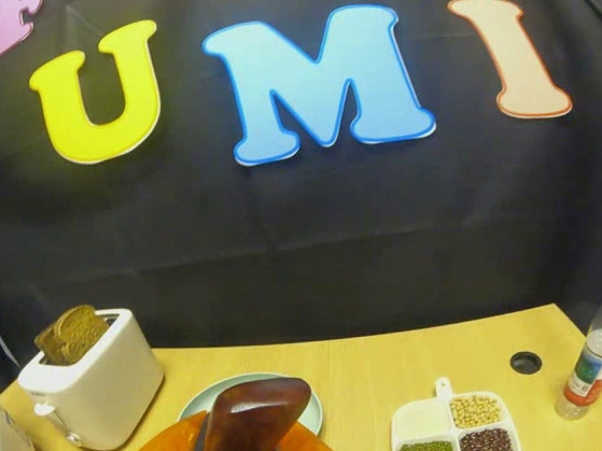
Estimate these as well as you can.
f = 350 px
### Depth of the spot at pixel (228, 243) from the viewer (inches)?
23.9 inches

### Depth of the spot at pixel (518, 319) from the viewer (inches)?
20.5 inches

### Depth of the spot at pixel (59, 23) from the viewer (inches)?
19.6 inches

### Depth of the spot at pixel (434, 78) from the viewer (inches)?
20.2 inches

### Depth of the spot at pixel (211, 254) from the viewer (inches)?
24.2 inches

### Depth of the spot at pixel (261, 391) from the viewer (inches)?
3.3 inches

